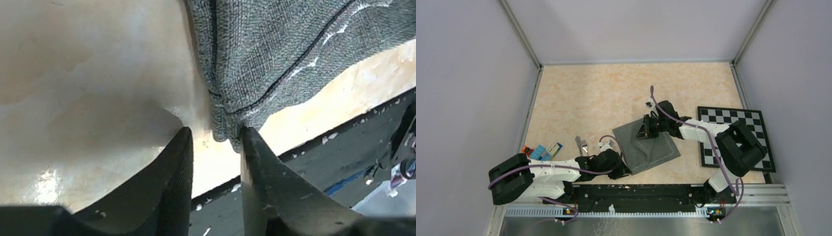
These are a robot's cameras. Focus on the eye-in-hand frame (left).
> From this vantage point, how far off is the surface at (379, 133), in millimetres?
About 321 mm.
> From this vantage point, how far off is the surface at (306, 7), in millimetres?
About 147 mm.
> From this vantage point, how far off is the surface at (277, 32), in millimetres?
About 143 mm.
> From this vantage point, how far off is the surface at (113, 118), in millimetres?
About 123 mm.
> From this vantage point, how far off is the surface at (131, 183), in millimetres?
About 95 mm.
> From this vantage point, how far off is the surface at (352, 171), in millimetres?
About 320 mm.
